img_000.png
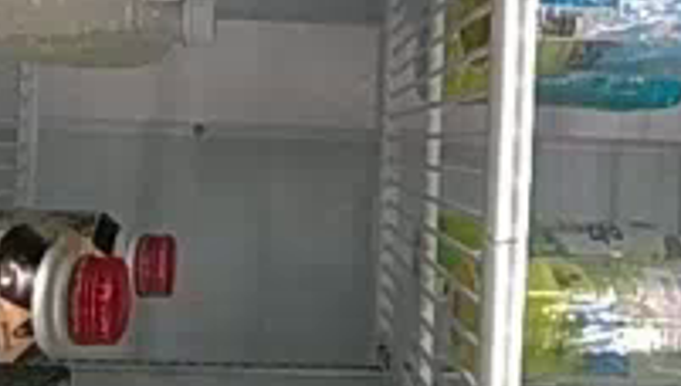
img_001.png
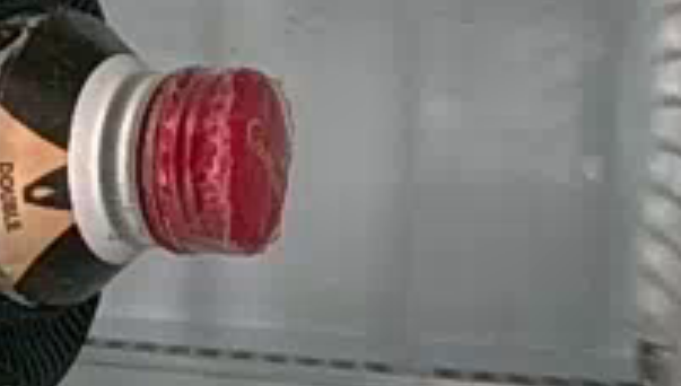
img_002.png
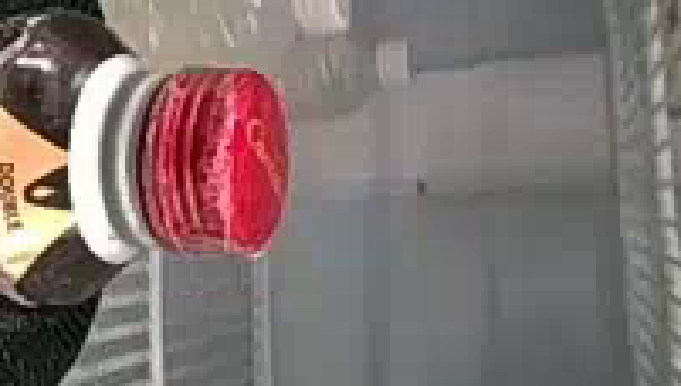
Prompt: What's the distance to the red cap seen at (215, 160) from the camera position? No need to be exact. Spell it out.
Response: One hundred forty-two millimetres

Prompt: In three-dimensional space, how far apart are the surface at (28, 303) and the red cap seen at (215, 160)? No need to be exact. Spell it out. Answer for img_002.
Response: Fifty-two millimetres

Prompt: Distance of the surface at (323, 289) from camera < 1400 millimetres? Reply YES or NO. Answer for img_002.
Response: YES

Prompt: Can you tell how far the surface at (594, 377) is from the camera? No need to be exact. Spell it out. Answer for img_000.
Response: Three hundred twenty-one millimetres

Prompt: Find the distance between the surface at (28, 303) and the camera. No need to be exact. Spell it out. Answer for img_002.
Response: One hundred fifty-four millimetres

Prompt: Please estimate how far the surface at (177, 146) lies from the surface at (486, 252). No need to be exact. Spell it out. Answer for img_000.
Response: Three hundred eighty-four millimetres

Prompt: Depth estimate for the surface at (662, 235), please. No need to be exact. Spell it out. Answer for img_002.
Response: Three hundred sixty millimetres

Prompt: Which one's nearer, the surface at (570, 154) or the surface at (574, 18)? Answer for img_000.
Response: The surface at (574, 18)

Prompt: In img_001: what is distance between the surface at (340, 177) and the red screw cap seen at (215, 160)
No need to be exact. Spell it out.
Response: One hundred eighty-eight millimetres

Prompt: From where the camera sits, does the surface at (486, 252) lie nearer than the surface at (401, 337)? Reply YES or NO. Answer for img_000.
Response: YES

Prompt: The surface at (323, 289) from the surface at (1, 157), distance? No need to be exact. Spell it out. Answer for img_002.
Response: Four hundred seventy-six millimetres

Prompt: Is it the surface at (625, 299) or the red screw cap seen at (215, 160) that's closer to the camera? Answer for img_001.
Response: The red screw cap seen at (215, 160)

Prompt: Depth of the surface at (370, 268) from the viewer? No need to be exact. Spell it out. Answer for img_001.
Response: Three hundred thirty-five millimetres

